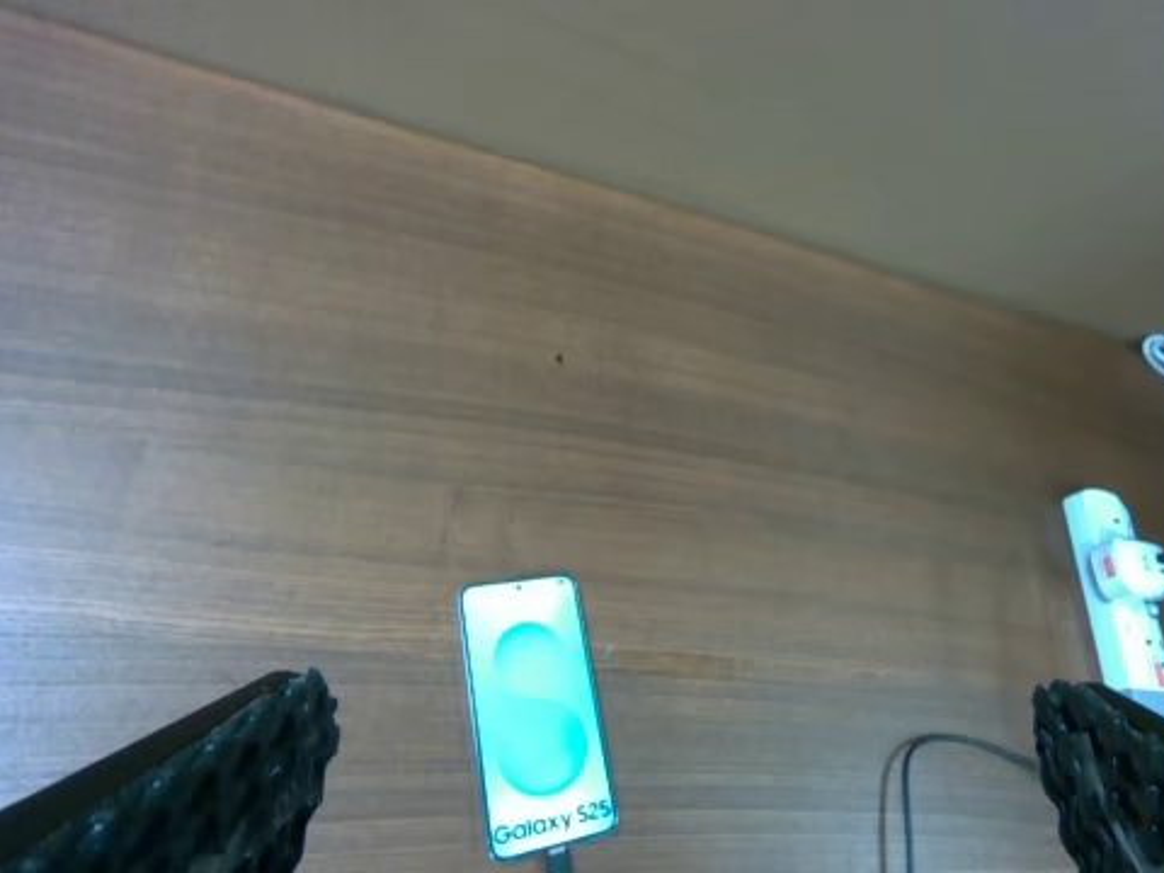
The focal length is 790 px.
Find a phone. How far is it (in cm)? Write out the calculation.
Pixel: (541, 755)
Endpoints: (472, 724), (597, 705)
Size in pixels = sqrt((597 - 472)**2 + (724 - 705)**2) = 126 px
Real size ~ 6.9 cm
Distance = focal length * real size / size in pixels = 790 * 6.9 / 126 = 43.3 cm
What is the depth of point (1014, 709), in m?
0.584
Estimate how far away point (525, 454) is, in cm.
50.9
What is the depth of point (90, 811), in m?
0.062
